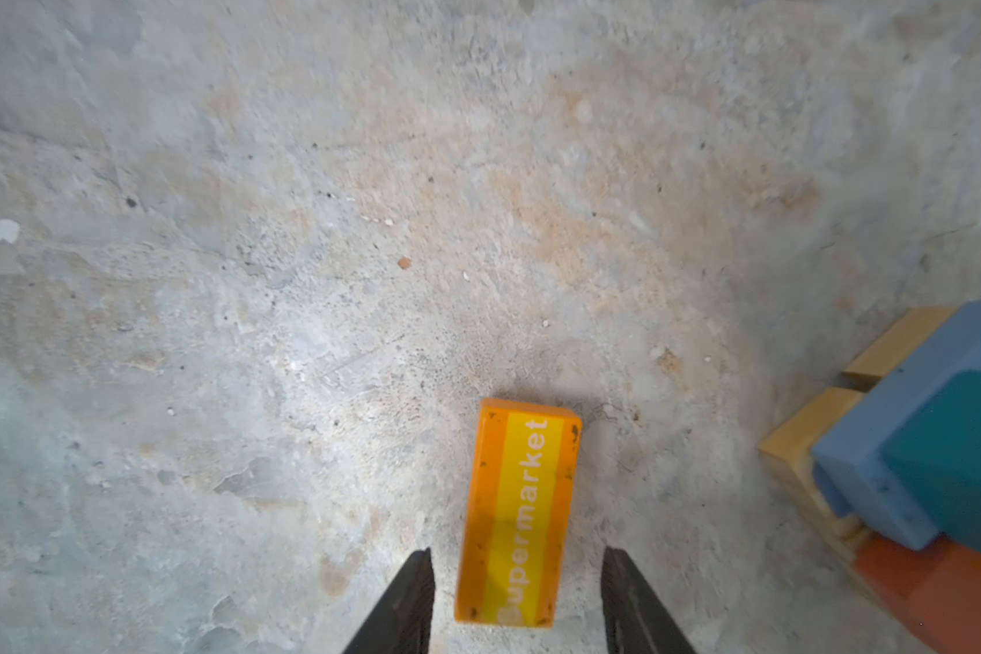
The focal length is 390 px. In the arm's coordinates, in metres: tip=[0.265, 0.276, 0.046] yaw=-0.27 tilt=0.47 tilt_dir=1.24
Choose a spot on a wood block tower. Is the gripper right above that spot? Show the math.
Wood block tower: pixel (965, 458)
Where the gripper would land: (509, 553)
Offset right in the picture ~ 0.100 m
Offset up in the picture ~ 0.029 m
Picture right, in the arm's axes = (cos(yaw), sin(yaw)) = (cos(-0.27), sin(-0.27)) = (0.964, -0.267)
Picture up, in the arm's axes = (-sin(yaw), cos(yaw)) = (0.267, 0.964)
Move = offset right * picture right + offset up * picture up = 0.100 * (0.964, -0.267) + 0.029 * (0.267, 0.964) = (0.104, 0.001) m
Goal = tip + move = (0.265, 0.276) + (0.104, 0.001) = (0.369, 0.277) m
Distance to move = sqrt(0.104**2 + 0.001**2) = 0.104 m
Lined up (within 0.02 m)? 0.104 >= 0.02, so no
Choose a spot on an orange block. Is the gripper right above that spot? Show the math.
Orange block: pixel (521, 513)
Where the gripper would land: (509, 553)
Offset right in the picture ~ 0.003 m
Offset up in the picture ~ 0.010 m
Picture right, in the arm's axes = (cos(yaw), sin(yaw)) = (cos(-0.27), sin(-0.27)) = (0.964, -0.267)
Picture up, in the arm's axes = (-sin(yaw), cos(yaw)) = (0.267, 0.964)
Move = offset right * picture right + offset up * picture up = 0.003 * (0.964, -0.267) + 0.010 * (0.267, 0.964) = (0.006, 0.009) m
Goal = tip + move = (0.265, 0.276) + (0.006, 0.009) = (0.271, 0.285) m
Distance to move = sqrt(0.006**2 + 0.009**2) = 0.011 m
Lined up (within 0.02 m)? 0.011 < 0.02, so yes
